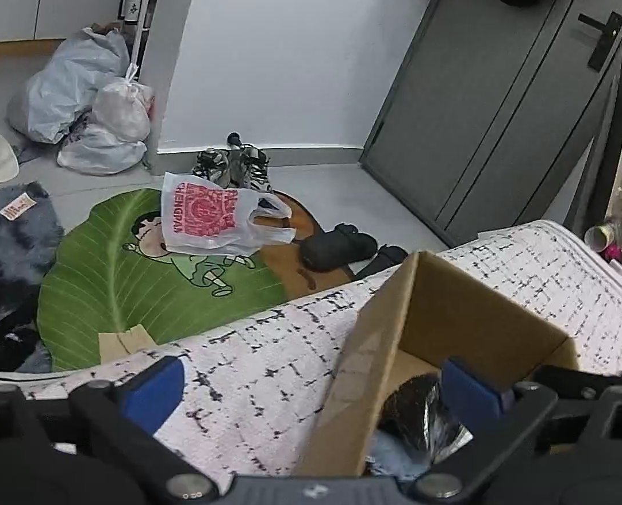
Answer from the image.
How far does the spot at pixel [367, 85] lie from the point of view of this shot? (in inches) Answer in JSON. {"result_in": 61.6}
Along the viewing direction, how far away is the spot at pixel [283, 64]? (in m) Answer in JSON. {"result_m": 1.279}
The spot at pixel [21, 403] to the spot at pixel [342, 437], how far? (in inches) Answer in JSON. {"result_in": 6.3}
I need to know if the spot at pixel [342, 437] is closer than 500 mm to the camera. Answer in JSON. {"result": true}
